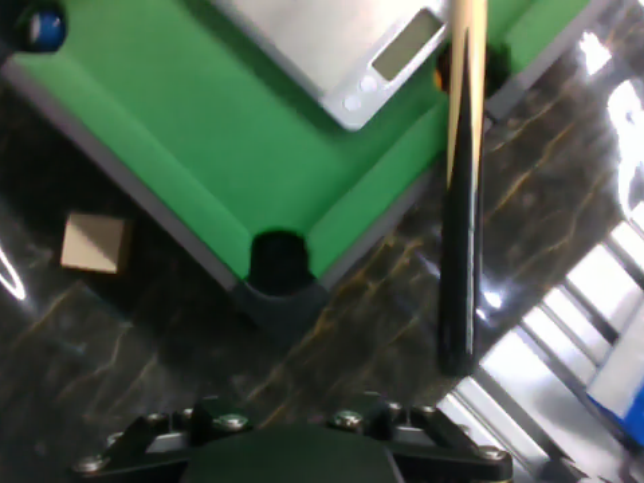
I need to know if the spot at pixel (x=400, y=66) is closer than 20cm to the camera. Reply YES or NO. NO
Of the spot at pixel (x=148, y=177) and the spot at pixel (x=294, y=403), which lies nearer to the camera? I'd say the spot at pixel (x=148, y=177).
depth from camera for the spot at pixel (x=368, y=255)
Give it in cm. Somewhere near 38.0cm.
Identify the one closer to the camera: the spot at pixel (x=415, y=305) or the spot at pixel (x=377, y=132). The spot at pixel (x=377, y=132) sits closer.
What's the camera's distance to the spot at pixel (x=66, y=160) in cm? Its depth is about 35.5cm.
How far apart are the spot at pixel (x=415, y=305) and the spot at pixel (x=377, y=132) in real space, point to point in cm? Estimated: 12.0cm.
